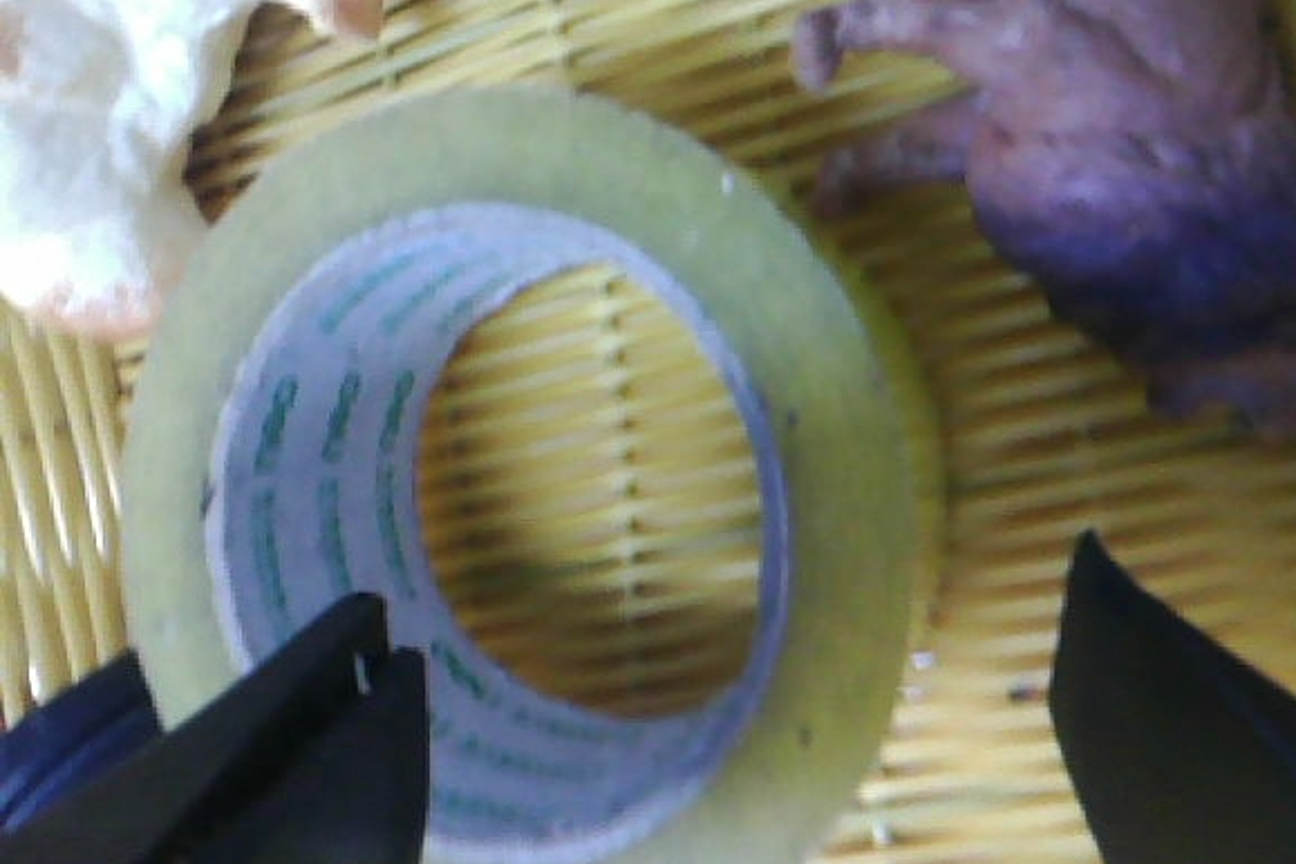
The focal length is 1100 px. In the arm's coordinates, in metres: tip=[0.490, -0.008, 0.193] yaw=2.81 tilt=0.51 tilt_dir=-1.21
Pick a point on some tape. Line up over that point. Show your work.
Tape: at (321, 312)
Where the gripper would land: (777, 637)
Offset right in the image: about -0.064 m
Offset up in the image: about 0.041 m
Image right, in the arm's axes = (cos(yaw), sin(yaw)) = (cos(2.81), sin(2.81)) = (-0.946, 0.326)
Image up, in the arm's axes = (-sin(yaw), cos(yaw)) = (-0.326, -0.946)
Move = offset right * image right + offset up * image up = -0.064 * (-0.946, 0.326) + 0.041 * (-0.326, -0.946) = (0.047, -0.060) m
Target = tip + move = (0.490, -0.008) + (0.047, -0.060) = (0.537, -0.068) m
Length of the move = sqrt(0.047^2 + (-0.060)^2) = 0.076 m
Lined up already (within 0.02 m)? 0.076 >= 0.02, so no
